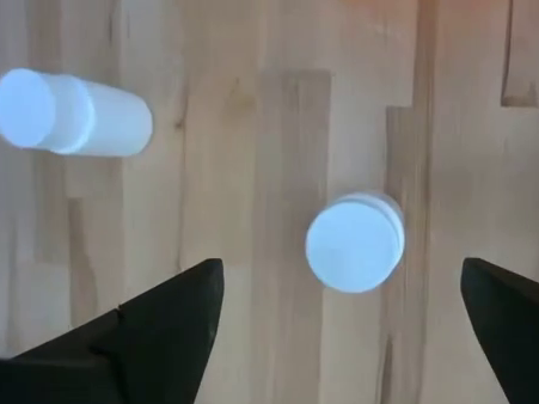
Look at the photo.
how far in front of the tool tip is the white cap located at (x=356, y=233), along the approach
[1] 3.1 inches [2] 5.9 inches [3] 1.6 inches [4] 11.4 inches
[3]

